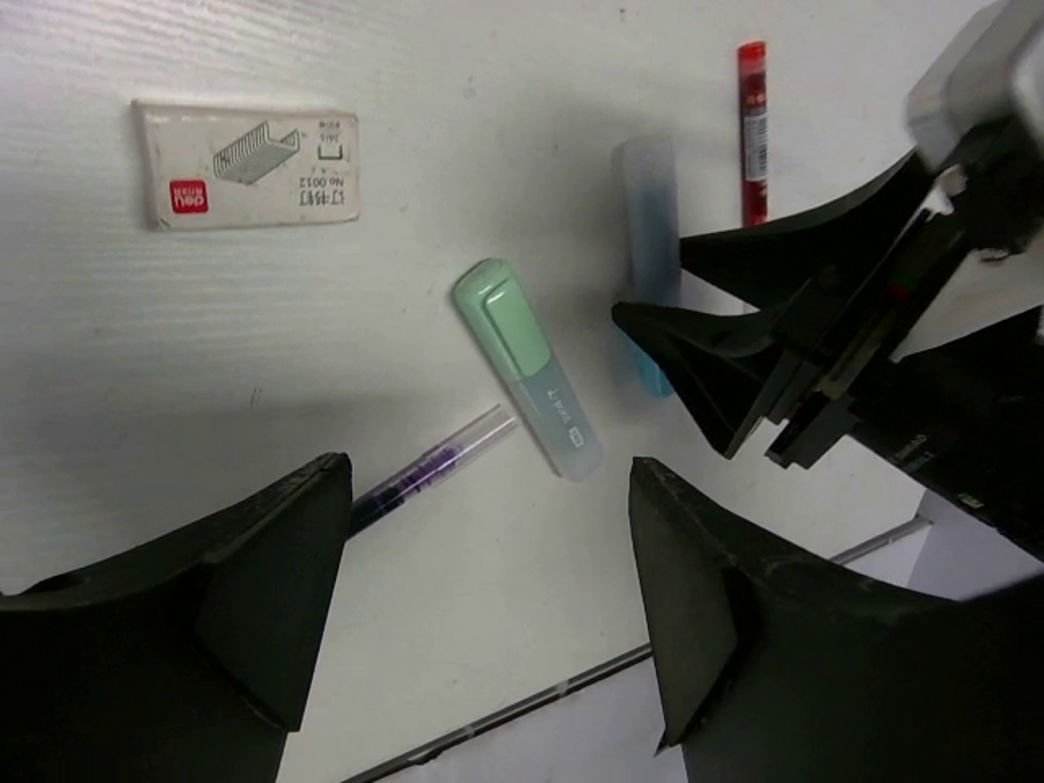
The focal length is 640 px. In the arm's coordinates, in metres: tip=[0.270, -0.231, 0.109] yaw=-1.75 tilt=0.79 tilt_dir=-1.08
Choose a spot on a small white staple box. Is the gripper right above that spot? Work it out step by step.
Small white staple box: at (247, 160)
Where the gripper would land: (327, 357)
Error right in the image ≈ -0.020 m
Error up in the image ≈ 0.065 m
Image right, in the arm's axes = (cos(yaw), sin(yaw)) = (cos(-1.75), sin(-1.75)) = (-0.178, -0.984)
Image up, in the arm's axes = (-sin(yaw), cos(yaw)) = (0.984, -0.178)
Move = error right * image right + error up * image up = -0.020 * (-0.178, -0.984) + 0.065 * (0.984, -0.178) = (0.068, 0.008) m
Target = tip + move = (0.270, -0.231) + (0.068, 0.008) = (0.338, -0.223) m
Length of the move = sqrt(0.068^2 + 0.008^2) = 0.068 m
Lined up (within 0.02 m)? 0.068 >= 0.02, so no
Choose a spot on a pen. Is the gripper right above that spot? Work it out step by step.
Pen: at (428, 465)
Where the gripper would land: (327, 357)
Error right in the image ≈ 0.034 m
Error up in the image ≈ -0.053 m
Image right, in the arm's axes = (cos(yaw), sin(yaw)) = (cos(-1.75), sin(-1.75)) = (-0.178, -0.984)
Image up, in the arm's axes = (-sin(yaw), cos(yaw)) = (0.984, -0.178)
Move = error right * image right + error up * image up = 0.034 * (-0.178, -0.984) + (-0.053) * (0.984, -0.178) = (-0.058, -0.024) m
Target = tip + move = (0.270, -0.231) + (-0.058, -0.024) = (0.212, -0.255) m
Length of the move = sqrt((-0.058)^2 + (-0.024)^2) = 0.063 m
Lined up (within 0.02 m)? 0.063 >= 0.02, so no
